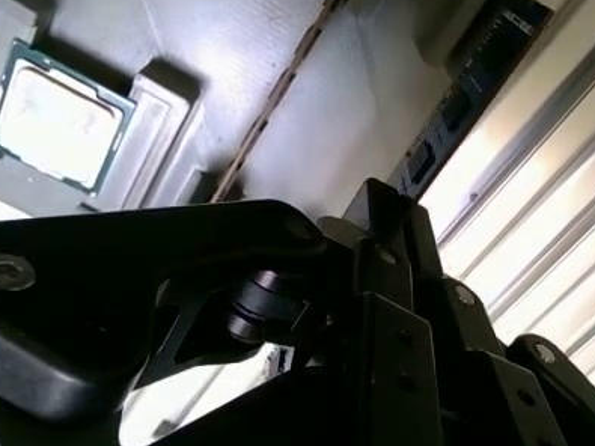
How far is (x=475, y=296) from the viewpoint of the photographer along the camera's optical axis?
0.120 meters

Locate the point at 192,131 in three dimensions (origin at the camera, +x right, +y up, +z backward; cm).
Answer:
(-3.4, 2.9, -19.9)

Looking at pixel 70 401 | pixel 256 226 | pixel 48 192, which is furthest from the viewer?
pixel 48 192

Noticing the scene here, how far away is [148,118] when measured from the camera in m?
0.189

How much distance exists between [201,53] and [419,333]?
0.422ft

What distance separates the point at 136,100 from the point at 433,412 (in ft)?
0.473

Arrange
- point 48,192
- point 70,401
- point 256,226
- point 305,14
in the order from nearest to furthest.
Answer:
point 70,401, point 256,226, point 305,14, point 48,192

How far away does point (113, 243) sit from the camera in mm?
89

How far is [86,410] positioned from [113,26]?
0.469 feet

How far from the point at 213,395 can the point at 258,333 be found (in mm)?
168

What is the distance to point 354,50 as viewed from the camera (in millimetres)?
184

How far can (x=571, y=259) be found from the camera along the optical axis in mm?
218

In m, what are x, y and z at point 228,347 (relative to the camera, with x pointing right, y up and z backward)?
(-0.012, -0.023, -0.109)

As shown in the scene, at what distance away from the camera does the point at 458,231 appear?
0.216m

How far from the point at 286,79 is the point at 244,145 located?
2.6cm

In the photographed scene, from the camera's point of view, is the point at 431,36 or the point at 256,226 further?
the point at 431,36

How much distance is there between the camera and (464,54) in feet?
0.577

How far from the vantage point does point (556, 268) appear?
22.0 centimetres

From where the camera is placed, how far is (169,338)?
0.097 m

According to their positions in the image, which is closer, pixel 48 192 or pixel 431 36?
pixel 431 36

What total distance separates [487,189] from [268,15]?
94mm

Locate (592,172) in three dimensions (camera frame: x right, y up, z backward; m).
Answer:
(0.104, 0.018, -0.201)

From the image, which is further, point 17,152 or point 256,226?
point 17,152
